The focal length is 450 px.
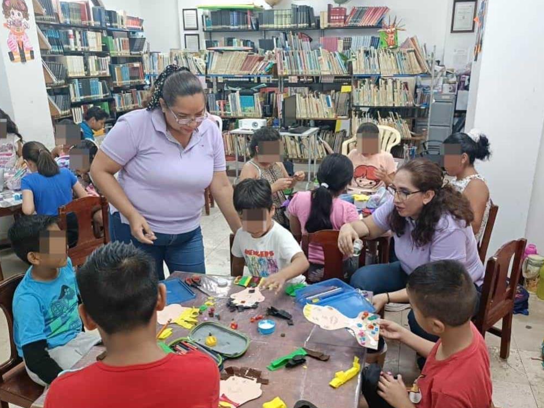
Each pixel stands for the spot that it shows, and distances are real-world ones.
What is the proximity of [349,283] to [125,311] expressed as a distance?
1666 mm

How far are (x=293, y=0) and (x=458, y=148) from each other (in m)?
5.09

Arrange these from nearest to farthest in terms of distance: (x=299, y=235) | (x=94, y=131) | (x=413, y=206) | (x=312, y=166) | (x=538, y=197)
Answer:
(x=413, y=206) < (x=299, y=235) < (x=538, y=197) < (x=94, y=131) < (x=312, y=166)

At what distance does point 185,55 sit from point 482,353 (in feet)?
20.7

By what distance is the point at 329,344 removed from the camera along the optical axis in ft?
4.66

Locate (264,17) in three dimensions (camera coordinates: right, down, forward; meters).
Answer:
(-0.12, -2.79, 6.73)

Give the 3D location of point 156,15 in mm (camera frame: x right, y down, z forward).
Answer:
(-1992, -3239, 7798)

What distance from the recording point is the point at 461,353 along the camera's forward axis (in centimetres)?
126

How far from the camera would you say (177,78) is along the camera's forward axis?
181 cm

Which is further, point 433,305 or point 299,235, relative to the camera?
point 299,235

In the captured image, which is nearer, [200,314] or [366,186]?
[200,314]

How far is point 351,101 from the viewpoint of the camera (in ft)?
19.9

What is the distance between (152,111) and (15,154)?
2.90 metres

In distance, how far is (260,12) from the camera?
6.76 metres

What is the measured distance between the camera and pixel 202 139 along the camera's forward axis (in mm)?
2026

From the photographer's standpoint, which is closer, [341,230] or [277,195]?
[341,230]

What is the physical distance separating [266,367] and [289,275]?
547mm

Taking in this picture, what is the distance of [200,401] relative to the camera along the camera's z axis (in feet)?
3.29

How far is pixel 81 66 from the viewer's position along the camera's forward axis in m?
6.10

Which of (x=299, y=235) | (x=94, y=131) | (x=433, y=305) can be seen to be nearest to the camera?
(x=433, y=305)

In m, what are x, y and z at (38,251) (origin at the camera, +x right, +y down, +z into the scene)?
(-0.89, 0.18, 1.71)

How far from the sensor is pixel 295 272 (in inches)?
72.6

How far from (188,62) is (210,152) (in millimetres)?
5044
